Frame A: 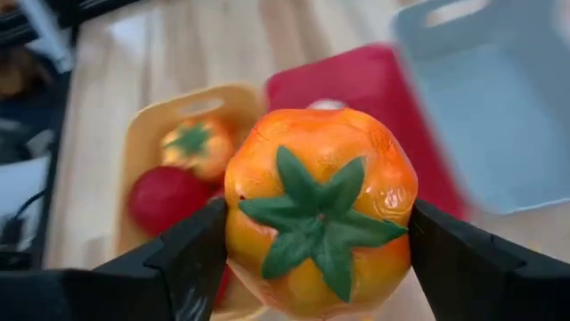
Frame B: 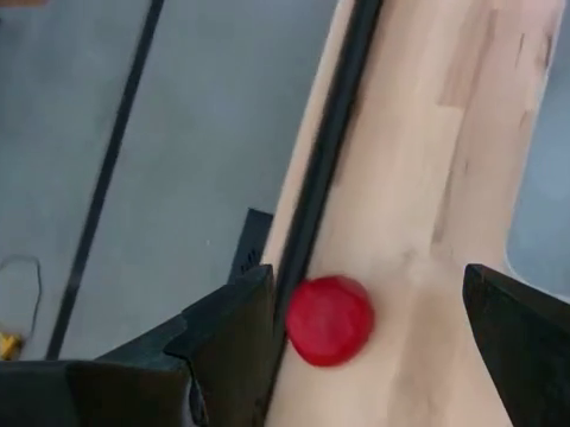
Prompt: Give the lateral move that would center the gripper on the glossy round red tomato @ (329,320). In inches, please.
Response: left: 0.5 in

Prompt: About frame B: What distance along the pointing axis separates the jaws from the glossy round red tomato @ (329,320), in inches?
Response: 4.9 in

